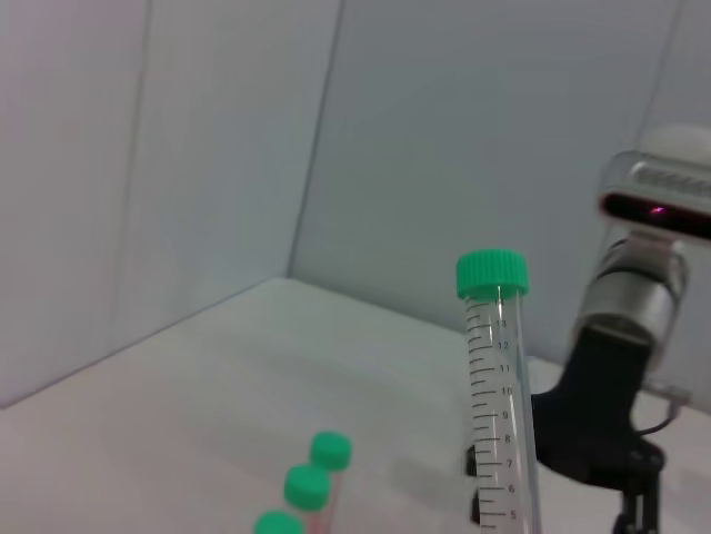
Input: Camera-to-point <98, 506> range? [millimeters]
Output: 420 millimeters
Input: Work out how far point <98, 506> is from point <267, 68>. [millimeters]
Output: 433 millimeters
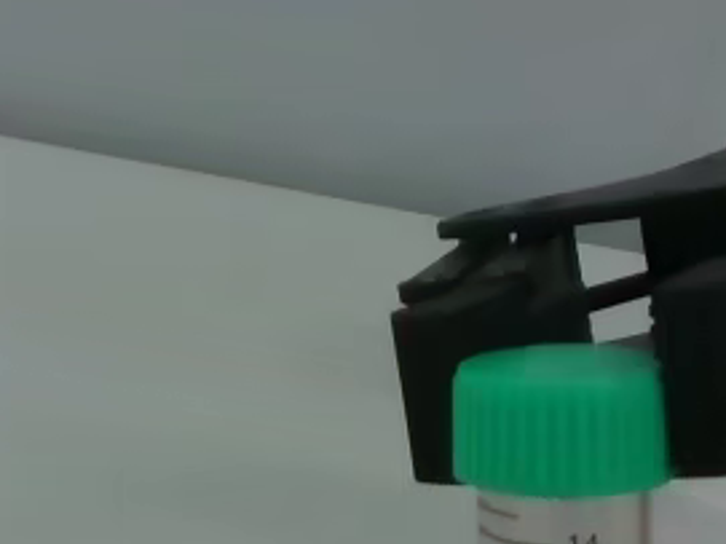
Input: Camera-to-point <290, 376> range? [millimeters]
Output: 587 millimeters
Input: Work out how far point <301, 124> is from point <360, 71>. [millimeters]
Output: 36 millimeters
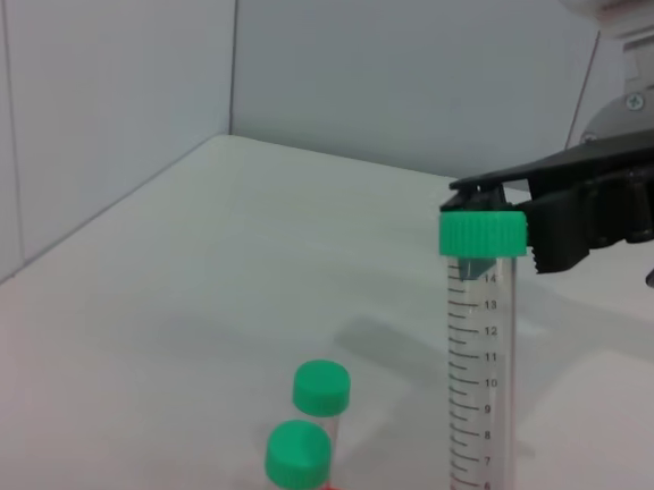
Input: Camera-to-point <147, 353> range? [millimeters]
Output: 427 millimeters
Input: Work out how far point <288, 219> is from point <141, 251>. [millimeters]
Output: 141 millimeters
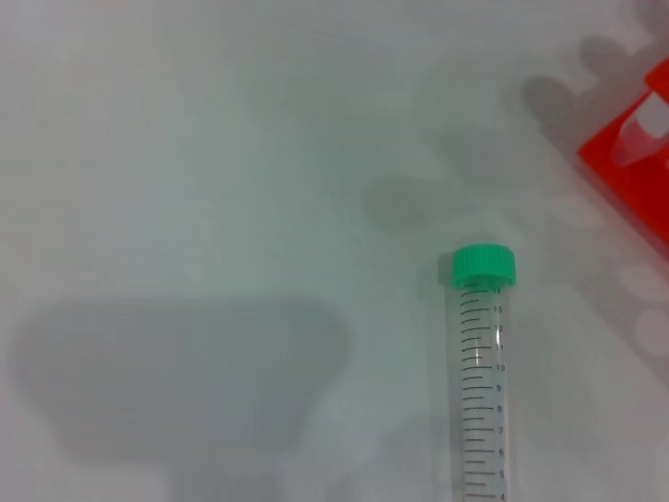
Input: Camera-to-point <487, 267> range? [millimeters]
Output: 212 millimeters
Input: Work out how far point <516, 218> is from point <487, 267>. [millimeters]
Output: 40 millimeters
